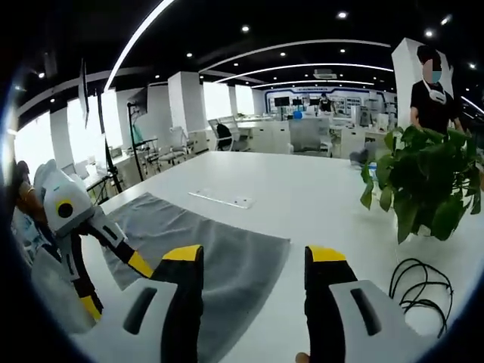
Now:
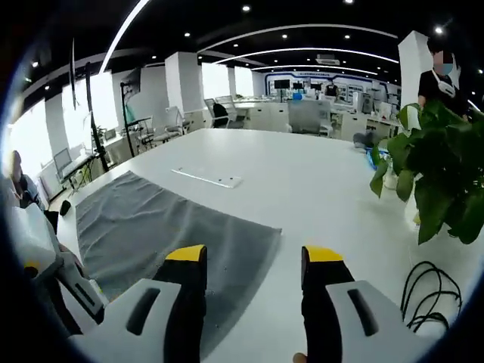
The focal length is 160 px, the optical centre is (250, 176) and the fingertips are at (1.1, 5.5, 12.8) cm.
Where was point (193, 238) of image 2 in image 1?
[220, 252]
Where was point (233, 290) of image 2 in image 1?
[247, 295]
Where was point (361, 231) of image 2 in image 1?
[354, 238]
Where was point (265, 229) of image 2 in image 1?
[276, 240]
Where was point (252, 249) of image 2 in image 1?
[266, 258]
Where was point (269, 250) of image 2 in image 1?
[280, 258]
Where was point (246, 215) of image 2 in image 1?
[261, 231]
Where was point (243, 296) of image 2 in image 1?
[256, 301]
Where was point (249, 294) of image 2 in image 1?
[262, 299]
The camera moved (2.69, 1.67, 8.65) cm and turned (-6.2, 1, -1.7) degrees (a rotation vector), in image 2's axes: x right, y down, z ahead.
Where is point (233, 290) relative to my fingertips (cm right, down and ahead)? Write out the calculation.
In image 1: (247, 295)
Lens distortion: too large to triangulate
Depth by eye: about 18.7 cm
Right of the camera: about -2.4 cm
Down from the camera: about 16.4 cm
From the fingertips = (right, down, depth) - fingertips = (-2.4, 16.4, 18.7) - (1.1, 5.5, 12.8) = (-3.5, 10.9, 5.9) cm
Between the fingers? no
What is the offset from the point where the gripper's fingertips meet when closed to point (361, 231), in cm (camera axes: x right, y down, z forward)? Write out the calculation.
In image 1: (354, 238)
Lens distortion: too large to triangulate
Depth by eye: about 25.1 cm
Right of the camera: about 22.4 cm
Down from the camera: about 11.2 cm
From the fingertips = (right, down, depth) - fingertips = (22.4, 11.2, 25.1) - (1.1, 5.5, 12.8) = (21.3, 5.7, 12.3) cm
Between the fingers? no
